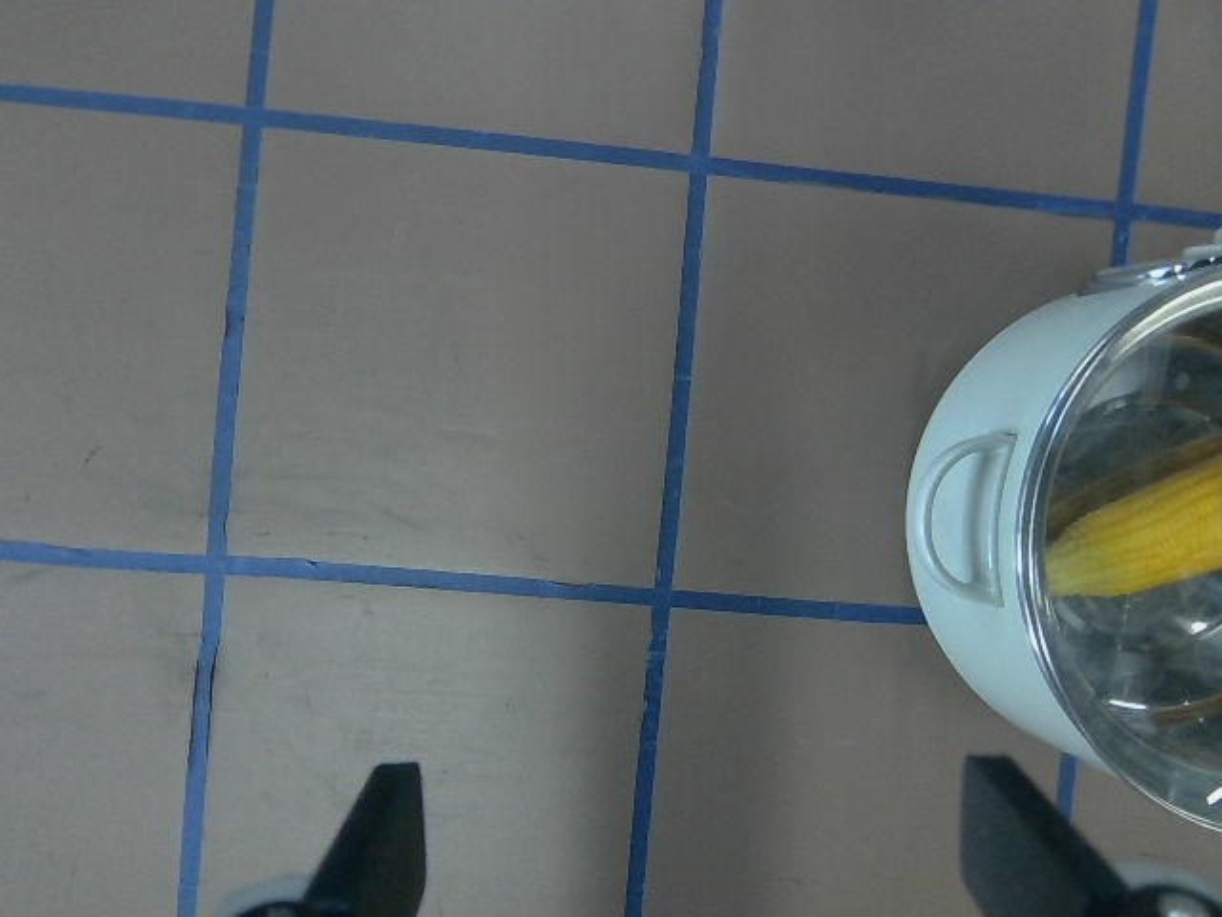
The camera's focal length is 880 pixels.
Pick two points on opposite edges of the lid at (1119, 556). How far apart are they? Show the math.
True span: about 18.7 cm
Opposite edges: (1119, 325), (1119, 774)
Span in pixels = 774 - 325 = 449 px
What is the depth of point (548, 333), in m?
0.479
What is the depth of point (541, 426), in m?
0.479
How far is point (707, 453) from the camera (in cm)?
48.5
